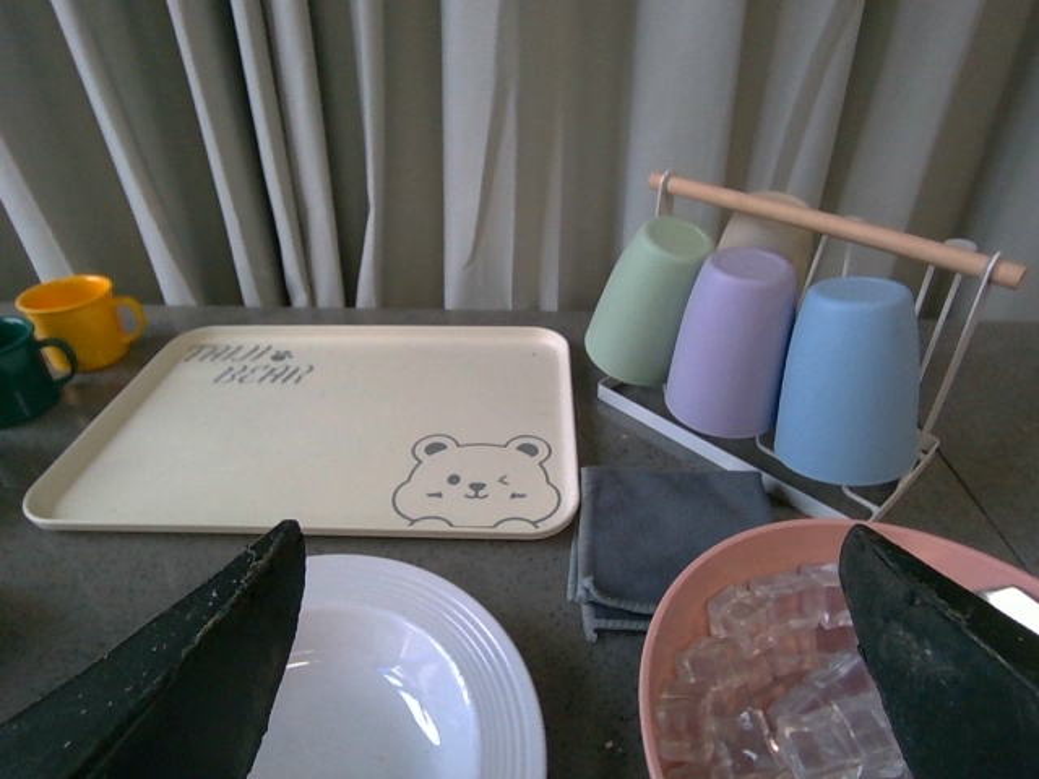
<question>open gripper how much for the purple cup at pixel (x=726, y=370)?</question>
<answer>2.5 inches</answer>
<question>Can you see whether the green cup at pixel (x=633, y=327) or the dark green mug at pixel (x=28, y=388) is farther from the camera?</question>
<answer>the dark green mug</answer>
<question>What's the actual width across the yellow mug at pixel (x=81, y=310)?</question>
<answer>2.7 inches</answer>
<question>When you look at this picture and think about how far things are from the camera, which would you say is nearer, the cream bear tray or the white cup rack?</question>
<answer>the white cup rack</answer>
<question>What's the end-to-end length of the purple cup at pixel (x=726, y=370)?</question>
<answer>4.6 inches</answer>
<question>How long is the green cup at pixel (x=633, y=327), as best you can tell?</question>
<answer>4.7 inches</answer>
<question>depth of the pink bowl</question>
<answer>10.6 inches</answer>
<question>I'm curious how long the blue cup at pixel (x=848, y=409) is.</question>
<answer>4.6 inches</answer>
